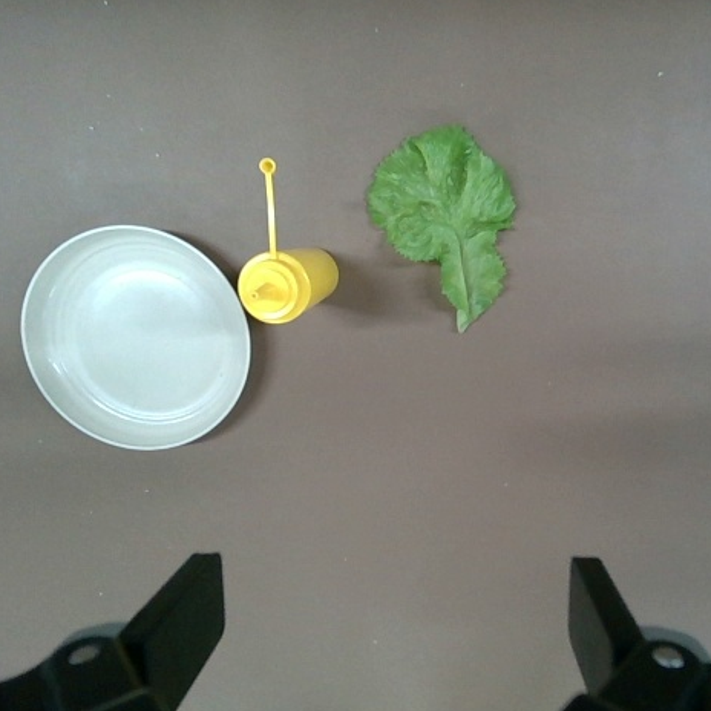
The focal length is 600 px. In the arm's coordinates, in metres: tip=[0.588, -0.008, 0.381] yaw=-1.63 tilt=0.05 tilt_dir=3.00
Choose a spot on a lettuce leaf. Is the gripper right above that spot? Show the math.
Lettuce leaf: at (442, 199)
Going straight down, the gripper lands at: (426, 352)
Error right in the picture ≈ 0.016 m
Error up in the picture ≈ 0.133 m
Picture right, in the arm's axes = (cos(yaw), sin(yaw)) = (cos(-1.63), sin(-1.63)) = (-0.059, -0.998)
Picture up, in the arm's axes = (-sin(yaw), cos(yaw)) = (0.998, -0.059)
Move = error right * picture right + error up * picture up = 0.016 * (-0.059, -0.998) + 0.133 * (0.998, -0.059) = (0.132, -0.024) m
Target = tip + move = (0.588, -0.008) + (0.132, -0.024) = (0.720, -0.032) m
Distance to move = sqrt(0.132^2 + (-0.024)^2) = 0.134 m
Lined up (within 0.02 m)? 0.134 >= 0.02, so no
